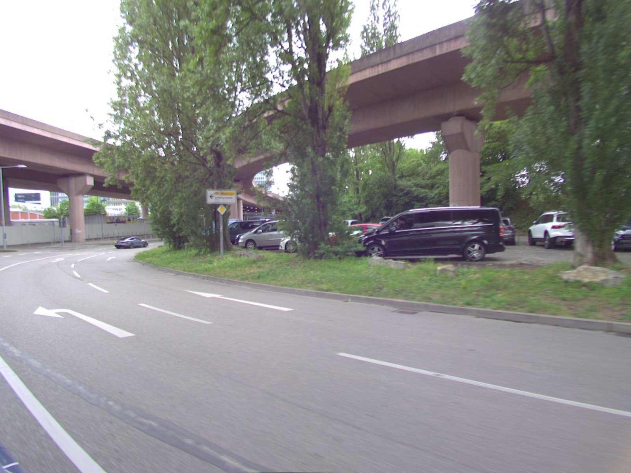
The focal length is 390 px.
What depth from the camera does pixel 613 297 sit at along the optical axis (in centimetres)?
788

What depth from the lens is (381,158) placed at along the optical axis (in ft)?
155

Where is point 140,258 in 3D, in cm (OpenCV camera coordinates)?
(-1171, 146, 2561)

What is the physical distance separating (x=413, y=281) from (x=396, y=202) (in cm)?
3553

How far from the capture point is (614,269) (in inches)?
346

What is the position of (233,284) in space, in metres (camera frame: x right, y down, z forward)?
(-2.78, 1.58, 13.12)

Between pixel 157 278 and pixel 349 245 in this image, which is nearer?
pixel 349 245

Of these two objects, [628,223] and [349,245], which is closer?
[628,223]

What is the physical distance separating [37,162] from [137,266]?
3843 cm

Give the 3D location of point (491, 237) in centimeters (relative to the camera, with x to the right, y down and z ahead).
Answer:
(604, 2, 1401)

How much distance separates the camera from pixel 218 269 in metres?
16.4

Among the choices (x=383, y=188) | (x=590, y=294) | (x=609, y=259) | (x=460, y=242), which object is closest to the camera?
(x=590, y=294)

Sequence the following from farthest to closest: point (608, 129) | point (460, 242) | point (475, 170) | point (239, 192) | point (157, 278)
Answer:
1. point (475, 170)
2. point (239, 192)
3. point (157, 278)
4. point (460, 242)
5. point (608, 129)

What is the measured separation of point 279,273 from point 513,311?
7.71m

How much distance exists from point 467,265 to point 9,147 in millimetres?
52833

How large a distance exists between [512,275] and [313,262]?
20.8 feet

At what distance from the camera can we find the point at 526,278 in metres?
9.85

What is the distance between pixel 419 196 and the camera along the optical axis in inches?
1686

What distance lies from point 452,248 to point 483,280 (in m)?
4.16

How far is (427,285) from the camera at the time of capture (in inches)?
399

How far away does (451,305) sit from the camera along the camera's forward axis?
26.9 feet

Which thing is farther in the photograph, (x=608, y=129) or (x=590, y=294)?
(x=608, y=129)

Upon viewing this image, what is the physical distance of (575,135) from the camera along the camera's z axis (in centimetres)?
928
